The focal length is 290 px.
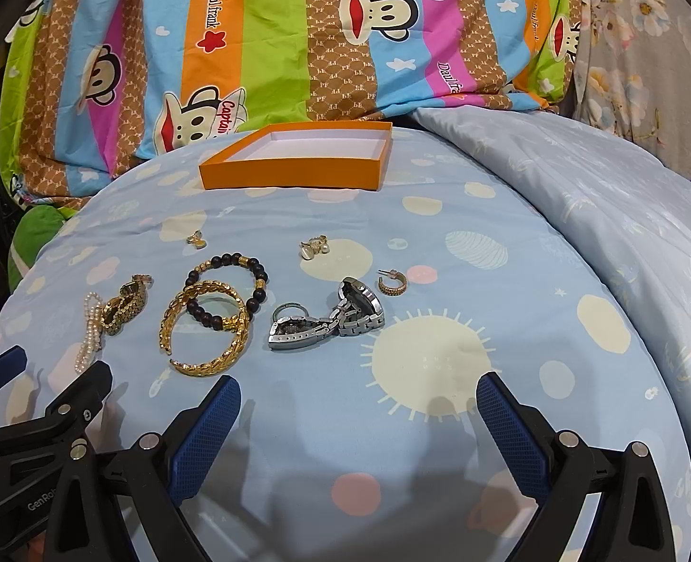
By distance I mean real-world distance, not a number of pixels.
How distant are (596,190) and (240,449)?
42.2cm

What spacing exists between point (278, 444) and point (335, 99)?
23.11 inches

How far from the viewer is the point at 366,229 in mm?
227

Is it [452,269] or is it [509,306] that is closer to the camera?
[509,306]

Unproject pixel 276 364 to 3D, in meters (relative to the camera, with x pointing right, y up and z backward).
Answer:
(-0.035, -0.042, -0.142)

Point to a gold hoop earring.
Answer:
[393, 284]

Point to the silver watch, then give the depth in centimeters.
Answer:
(334, 317), 15.3 centimeters

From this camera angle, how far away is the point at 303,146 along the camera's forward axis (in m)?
0.41

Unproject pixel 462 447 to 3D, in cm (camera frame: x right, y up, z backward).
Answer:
(5.0, -7.2, -10.6)

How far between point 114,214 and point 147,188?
2.63 inches

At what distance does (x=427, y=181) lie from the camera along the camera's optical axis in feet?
0.98

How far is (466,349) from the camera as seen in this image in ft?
0.47

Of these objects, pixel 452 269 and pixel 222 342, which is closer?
pixel 222 342

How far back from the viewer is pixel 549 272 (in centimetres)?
18.6

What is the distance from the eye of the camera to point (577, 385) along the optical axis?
11.8 cm

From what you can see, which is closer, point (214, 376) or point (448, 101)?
point (214, 376)

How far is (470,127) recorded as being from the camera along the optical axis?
0.39m

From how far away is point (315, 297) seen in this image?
17.5cm

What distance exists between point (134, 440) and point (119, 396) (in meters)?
0.03
